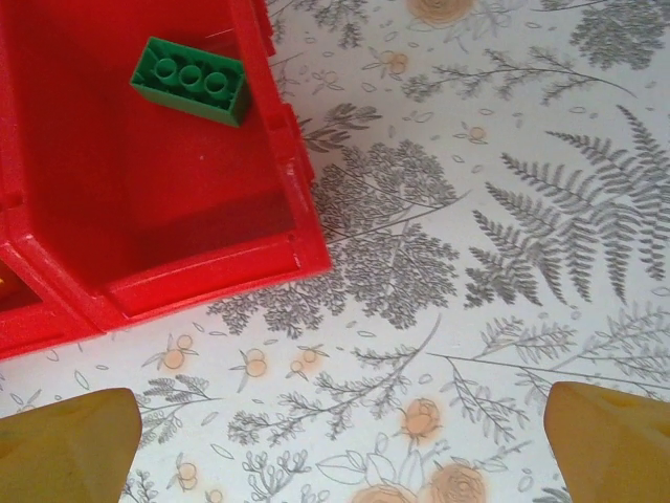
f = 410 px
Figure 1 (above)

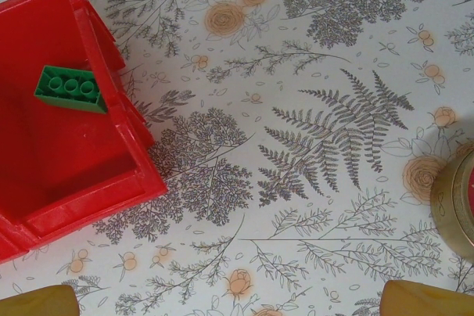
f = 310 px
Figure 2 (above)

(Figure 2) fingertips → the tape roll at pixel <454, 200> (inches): 7.9
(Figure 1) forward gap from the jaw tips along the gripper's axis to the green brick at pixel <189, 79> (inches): 7.3
